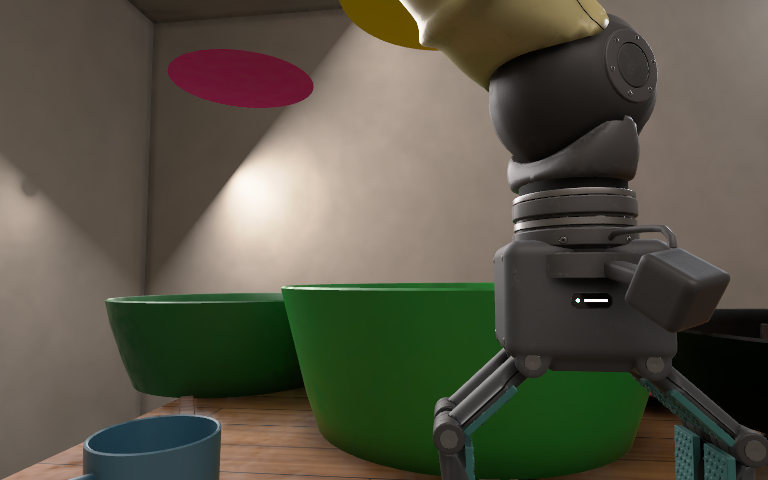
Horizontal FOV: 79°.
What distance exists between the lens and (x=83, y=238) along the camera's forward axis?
76.83 inches

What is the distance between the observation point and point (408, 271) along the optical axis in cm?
219.1

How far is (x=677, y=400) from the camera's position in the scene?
0.22 metres

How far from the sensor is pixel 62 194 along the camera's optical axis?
72.72 inches

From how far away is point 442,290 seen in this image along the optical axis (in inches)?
20.05

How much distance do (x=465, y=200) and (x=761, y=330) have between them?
122.7cm

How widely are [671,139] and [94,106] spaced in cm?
254.8

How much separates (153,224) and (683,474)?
2508 millimetres

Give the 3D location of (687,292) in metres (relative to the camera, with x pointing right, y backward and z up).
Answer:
(0.110, -0.169, -0.019)

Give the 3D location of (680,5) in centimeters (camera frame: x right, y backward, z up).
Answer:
(135.6, -213.7, 107.2)

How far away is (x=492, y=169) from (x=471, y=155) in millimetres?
118

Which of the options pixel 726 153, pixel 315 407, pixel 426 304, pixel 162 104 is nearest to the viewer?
pixel 426 304

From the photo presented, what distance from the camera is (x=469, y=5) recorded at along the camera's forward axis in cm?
21.4

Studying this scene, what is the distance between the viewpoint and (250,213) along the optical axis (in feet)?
7.58

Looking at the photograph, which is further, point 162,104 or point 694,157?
point 162,104

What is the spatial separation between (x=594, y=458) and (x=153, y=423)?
0.49 m

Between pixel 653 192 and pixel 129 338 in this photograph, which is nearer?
pixel 129 338

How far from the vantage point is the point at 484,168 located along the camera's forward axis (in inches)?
86.08

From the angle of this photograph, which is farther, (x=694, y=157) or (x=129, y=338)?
(x=694, y=157)

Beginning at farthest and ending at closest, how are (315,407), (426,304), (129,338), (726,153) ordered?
(726,153) → (129,338) → (315,407) → (426,304)

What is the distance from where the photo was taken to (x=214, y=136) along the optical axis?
7.765 ft

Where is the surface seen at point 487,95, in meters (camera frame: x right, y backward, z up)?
(0.490, -2.213, 0.684)

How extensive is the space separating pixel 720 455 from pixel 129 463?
36.0cm
